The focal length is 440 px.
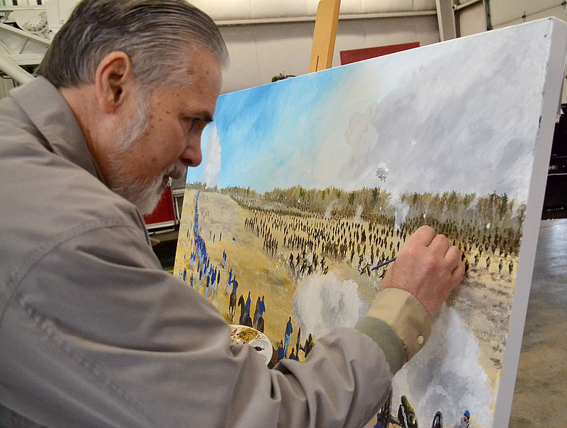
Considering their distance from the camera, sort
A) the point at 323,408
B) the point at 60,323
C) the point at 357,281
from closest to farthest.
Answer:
the point at 60,323 → the point at 323,408 → the point at 357,281

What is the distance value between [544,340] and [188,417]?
104 inches

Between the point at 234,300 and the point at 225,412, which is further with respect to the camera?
the point at 234,300

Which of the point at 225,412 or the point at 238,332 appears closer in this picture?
the point at 225,412

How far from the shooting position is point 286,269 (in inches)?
50.2

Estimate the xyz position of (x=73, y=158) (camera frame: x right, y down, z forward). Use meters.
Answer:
(-0.36, -0.09, 0.76)

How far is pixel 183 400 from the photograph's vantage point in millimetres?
600

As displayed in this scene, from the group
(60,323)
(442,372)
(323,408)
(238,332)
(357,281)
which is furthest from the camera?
(238,332)

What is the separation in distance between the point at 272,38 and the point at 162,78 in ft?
14.7

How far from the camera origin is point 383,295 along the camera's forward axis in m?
0.83

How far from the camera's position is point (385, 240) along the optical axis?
0.96 metres

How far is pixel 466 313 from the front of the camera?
791 millimetres

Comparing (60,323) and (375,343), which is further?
(375,343)

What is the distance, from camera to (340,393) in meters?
0.69

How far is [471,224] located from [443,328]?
200 mm

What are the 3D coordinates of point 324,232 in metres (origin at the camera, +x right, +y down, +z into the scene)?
(0.11, 0.05, 1.16)

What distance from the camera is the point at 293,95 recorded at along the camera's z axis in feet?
4.43

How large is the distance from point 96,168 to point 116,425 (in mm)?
457

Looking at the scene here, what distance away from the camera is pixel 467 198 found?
2.65ft

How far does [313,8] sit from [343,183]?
4438 millimetres

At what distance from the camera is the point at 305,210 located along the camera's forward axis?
1224 mm

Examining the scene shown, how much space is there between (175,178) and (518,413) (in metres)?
1.98

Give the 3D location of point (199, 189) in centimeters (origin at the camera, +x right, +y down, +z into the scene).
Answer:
(-36, -11, 191)
